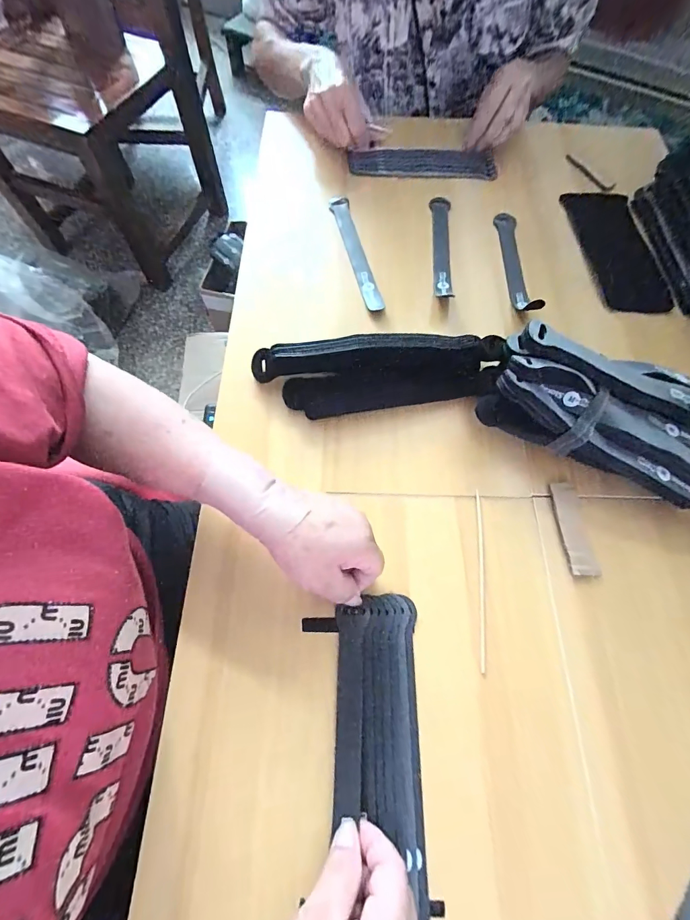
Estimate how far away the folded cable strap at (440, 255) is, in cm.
46.4
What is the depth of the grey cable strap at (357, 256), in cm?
45.4
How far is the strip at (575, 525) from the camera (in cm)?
32.9
